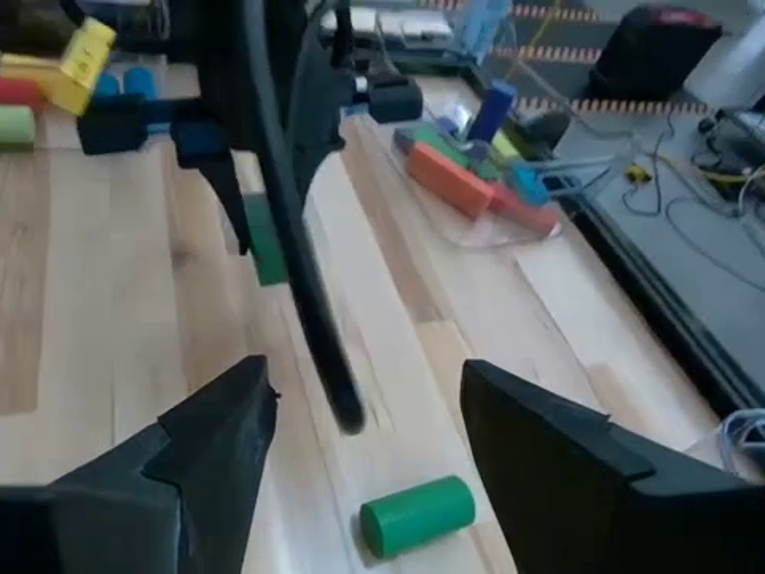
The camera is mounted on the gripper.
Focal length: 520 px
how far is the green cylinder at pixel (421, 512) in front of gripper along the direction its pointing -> 12.8 cm
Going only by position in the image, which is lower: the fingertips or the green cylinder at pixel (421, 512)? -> The green cylinder at pixel (421, 512)
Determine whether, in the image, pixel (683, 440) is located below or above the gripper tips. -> Below
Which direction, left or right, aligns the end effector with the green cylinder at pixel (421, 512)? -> Right
